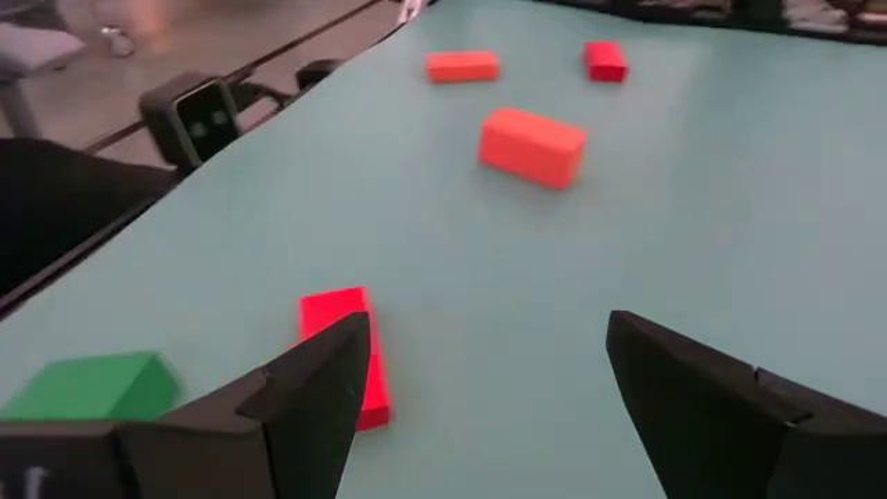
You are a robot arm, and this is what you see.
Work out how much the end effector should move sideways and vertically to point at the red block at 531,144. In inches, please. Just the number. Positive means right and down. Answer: 1.6, -0.9
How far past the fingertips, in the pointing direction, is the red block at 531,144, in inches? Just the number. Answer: 6.9
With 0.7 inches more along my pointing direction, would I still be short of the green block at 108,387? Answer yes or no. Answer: yes
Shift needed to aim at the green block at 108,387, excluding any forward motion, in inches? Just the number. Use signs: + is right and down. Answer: -5.1, 1.7
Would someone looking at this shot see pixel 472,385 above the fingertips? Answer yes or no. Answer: no
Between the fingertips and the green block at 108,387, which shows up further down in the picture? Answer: the green block at 108,387
